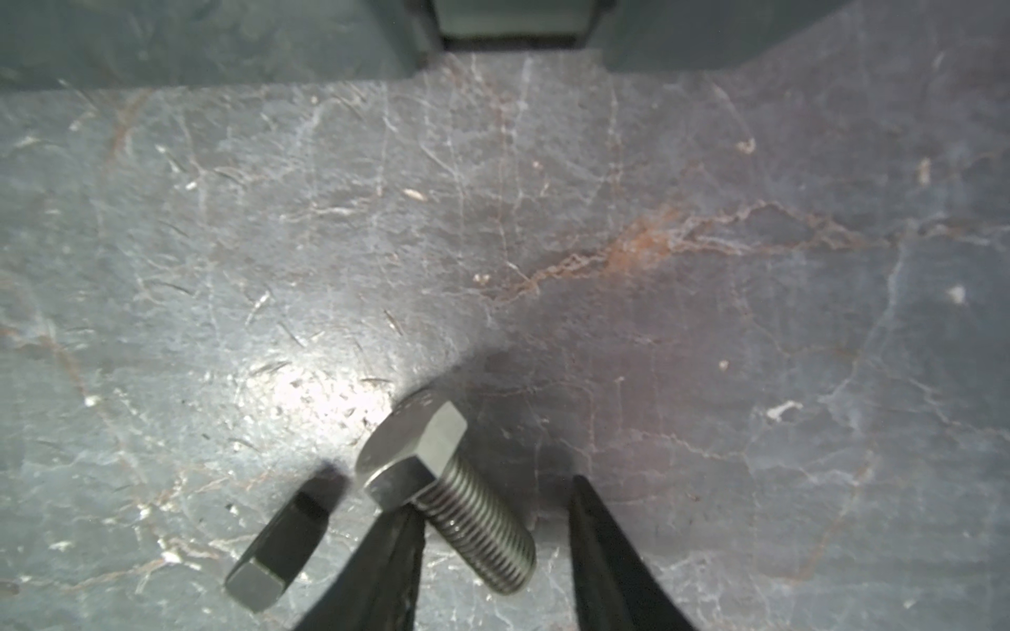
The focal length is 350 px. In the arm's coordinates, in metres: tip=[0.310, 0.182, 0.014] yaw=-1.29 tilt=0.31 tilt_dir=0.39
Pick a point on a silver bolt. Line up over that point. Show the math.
Silver bolt: at (412, 467)
Going straight down, the gripper lands at: (492, 503)
Offset right in the image ≈ -0.016 m
Offset up in the image ≈ 0.021 m
Image right, in the arm's axes = (cos(yaw), sin(yaw)) = (cos(-1.29), sin(-1.29)) = (0.277, -0.961)
Image up, in the arm's axes = (-sin(yaw), cos(yaw)) = (0.961, 0.277)
Move = offset right × image right + offset up × image up = -0.016 × (0.277, -0.961) + 0.021 × (0.961, 0.277) = (0.016, 0.021) m
Goal = tip + move = (0.310, 0.182) + (0.016, 0.021) = (0.326, 0.203) m
Distance to move = √(0.016² + 0.021²) = 0.026 m
Lined up already (within 0.02 m)? 0.026 ≥ 0.02, so no
